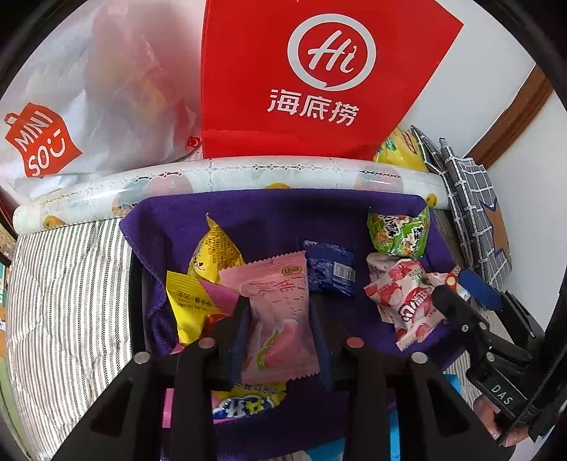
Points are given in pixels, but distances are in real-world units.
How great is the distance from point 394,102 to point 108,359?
0.377 metres

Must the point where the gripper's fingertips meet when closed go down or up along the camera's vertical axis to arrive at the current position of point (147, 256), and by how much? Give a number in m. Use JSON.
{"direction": "up", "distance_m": 0.027}

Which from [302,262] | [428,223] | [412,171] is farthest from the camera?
[412,171]

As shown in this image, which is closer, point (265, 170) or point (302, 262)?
point (302, 262)

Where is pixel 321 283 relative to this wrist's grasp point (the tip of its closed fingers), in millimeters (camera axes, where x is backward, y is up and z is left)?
(-47, 4, -35)

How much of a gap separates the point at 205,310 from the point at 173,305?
1.7 cm

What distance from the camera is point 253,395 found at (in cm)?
9.1

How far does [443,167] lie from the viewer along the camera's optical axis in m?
0.285

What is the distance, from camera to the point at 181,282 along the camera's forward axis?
10.7 cm

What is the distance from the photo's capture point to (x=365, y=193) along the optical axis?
22.1 cm

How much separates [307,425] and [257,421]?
4.0 cm

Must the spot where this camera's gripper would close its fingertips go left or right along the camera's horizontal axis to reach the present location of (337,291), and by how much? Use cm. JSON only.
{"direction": "right", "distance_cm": 5.0}

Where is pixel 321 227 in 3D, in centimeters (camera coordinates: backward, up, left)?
(-21.7, 1.9, -4.2)

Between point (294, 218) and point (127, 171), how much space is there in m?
0.169

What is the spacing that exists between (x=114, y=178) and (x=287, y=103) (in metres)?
0.180

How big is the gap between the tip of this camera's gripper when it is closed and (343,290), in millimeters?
75

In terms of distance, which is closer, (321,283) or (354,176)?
(321,283)

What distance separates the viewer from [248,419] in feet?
0.405

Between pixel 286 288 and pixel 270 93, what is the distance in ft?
0.572

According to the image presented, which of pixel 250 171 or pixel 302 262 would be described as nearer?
pixel 302 262

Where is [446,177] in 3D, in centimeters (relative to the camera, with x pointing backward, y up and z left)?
(-28.3, 12.0, -29.1)

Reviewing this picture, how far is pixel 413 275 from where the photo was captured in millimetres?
169

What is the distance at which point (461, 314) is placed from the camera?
10.2 cm

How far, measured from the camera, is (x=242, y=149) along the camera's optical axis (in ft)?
0.727

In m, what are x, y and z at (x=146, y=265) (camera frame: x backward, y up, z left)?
(-0.140, -0.014, 0.099)

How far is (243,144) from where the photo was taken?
8.57 inches

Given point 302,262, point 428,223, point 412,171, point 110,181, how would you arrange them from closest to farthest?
point 302,262 < point 110,181 < point 428,223 < point 412,171
